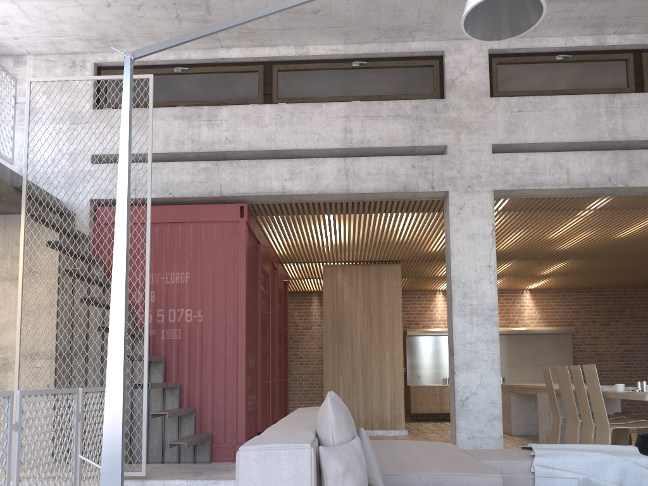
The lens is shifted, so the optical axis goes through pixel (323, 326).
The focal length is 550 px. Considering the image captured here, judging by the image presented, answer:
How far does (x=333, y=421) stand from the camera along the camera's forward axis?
8.71 ft

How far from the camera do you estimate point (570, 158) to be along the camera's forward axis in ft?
21.4

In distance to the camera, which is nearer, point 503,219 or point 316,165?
point 316,165

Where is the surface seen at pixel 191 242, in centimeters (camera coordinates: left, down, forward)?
(161, -103, 675)

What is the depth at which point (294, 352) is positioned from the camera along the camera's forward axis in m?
14.4

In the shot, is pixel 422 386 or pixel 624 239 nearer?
pixel 624 239

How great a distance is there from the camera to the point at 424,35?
21.7 ft

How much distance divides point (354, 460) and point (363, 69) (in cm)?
571

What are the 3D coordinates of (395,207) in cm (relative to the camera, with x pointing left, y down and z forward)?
(-93, -154, 717)

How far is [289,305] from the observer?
47.5 ft

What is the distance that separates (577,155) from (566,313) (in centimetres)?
846

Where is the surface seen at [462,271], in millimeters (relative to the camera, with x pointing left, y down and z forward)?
(-1617, -638, 6458)

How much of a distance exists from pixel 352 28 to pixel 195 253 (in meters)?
3.21

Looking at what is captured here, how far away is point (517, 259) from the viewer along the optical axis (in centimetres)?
1055

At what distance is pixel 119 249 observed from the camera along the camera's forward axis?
271 cm

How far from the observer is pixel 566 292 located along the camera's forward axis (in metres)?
14.2

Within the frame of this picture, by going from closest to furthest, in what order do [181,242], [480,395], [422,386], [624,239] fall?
[480,395], [181,242], [624,239], [422,386]

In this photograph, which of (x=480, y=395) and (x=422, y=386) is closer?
(x=480, y=395)

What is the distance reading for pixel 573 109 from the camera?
21.6 feet

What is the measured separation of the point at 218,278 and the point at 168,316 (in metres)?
0.75

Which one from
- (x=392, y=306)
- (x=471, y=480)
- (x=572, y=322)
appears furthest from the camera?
(x=572, y=322)

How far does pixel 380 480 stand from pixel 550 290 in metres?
12.7

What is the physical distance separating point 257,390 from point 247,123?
3438 millimetres
